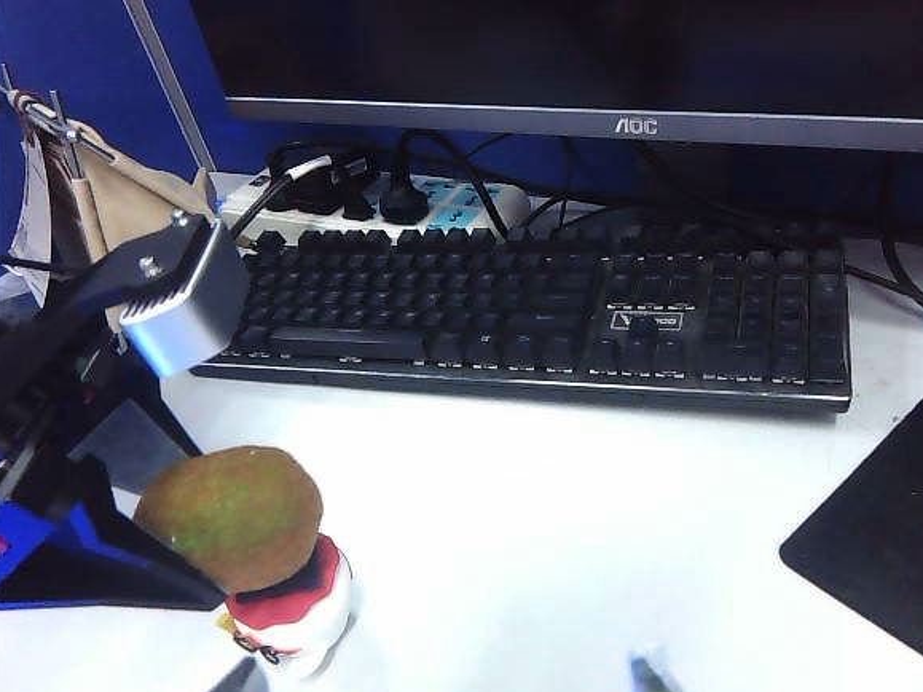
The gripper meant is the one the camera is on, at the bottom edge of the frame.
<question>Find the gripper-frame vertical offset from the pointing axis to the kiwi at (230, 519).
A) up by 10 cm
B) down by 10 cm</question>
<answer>B)</answer>
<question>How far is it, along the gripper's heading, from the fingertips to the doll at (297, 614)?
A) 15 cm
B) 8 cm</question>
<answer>A)</answer>
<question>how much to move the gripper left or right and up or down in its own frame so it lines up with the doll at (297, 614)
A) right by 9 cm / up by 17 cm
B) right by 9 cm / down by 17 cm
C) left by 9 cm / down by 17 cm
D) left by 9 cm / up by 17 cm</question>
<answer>C)</answer>
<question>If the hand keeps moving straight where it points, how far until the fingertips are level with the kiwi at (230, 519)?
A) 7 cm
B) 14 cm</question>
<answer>B)</answer>
